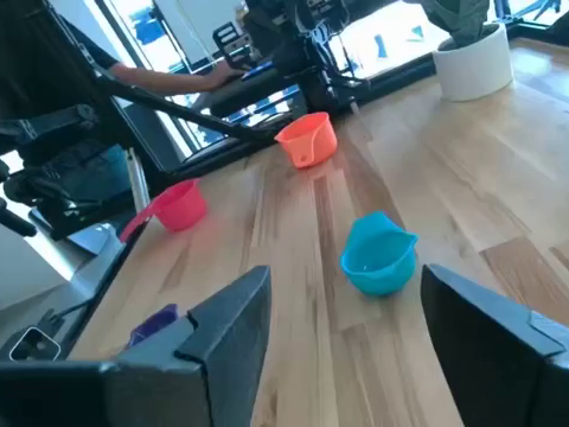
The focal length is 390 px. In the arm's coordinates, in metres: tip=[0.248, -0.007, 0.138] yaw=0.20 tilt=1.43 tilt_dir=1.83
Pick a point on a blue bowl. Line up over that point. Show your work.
Blue bowl: at (379, 250)
Spot straight below the gripper: below the image
Gap right in the image: about -0.004 m
Gap up in the image: about 0.187 m
Image right, in the arm's axes = (cos(yaw), sin(yaw)) = (cos(0.20), sin(0.20)) = (0.980, 0.199)
Image up, in the arm's axes = (-sin(yaw), cos(yaw)) = (-0.199, 0.980)
Move = gap right * image right + gap up * image up = -0.004 * (0.980, 0.199) + 0.187 * (-0.199, 0.980) = (-0.041, 0.182) m
New position = tip + move = (0.248, -0.007) + (-0.041, 0.182) = (0.207, 0.175) m
Distance to move = sqrt((-0.041)^2 + 0.182^2) = 0.187 m
Lined up before the move (within 0.02 m)? 0.187 >= 0.02, so no
